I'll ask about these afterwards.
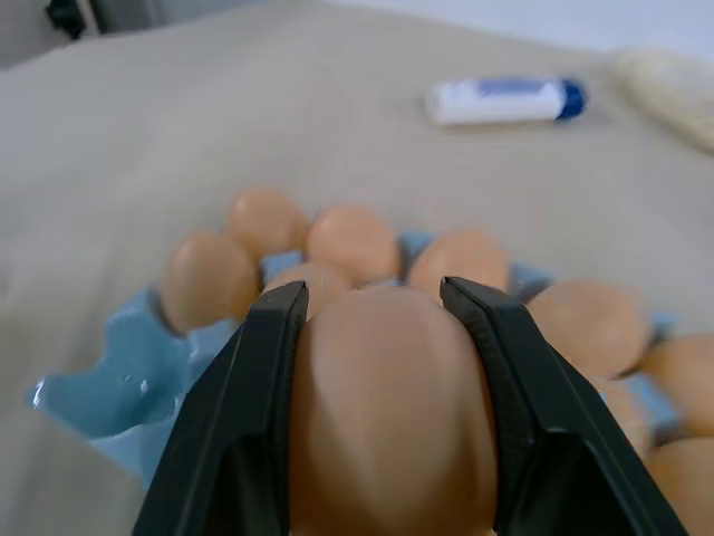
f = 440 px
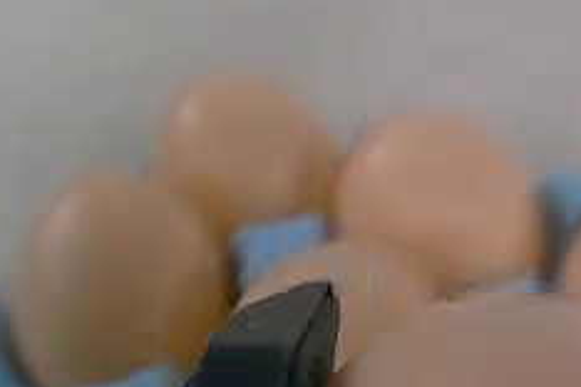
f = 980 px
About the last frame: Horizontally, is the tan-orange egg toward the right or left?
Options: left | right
left
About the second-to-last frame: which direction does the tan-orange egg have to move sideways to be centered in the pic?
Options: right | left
right
